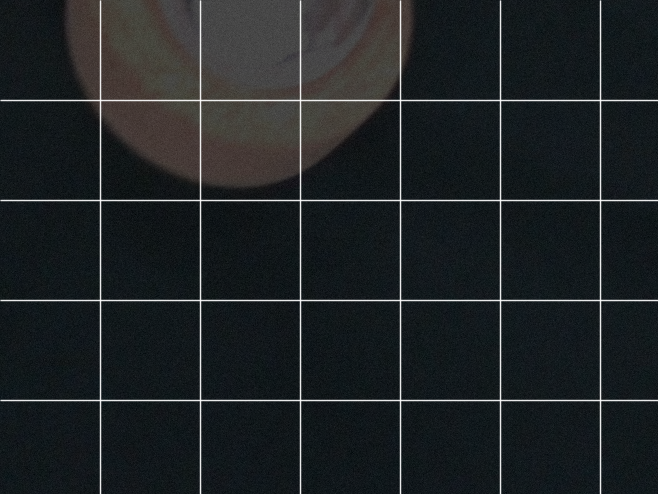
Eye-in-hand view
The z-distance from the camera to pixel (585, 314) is 283 millimetres.
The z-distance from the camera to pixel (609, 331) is 285 millimetres.
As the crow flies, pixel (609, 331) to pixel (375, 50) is 112 millimetres.
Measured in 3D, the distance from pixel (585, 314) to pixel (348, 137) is 81 millimetres.
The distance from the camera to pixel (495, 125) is 288 millimetres.
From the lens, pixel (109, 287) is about 239 millimetres away.
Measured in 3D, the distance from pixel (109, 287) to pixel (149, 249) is 13 millimetres.
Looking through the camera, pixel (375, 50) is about 223 millimetres away.
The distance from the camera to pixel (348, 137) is 270 millimetres.
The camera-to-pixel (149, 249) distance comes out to 244 millimetres.
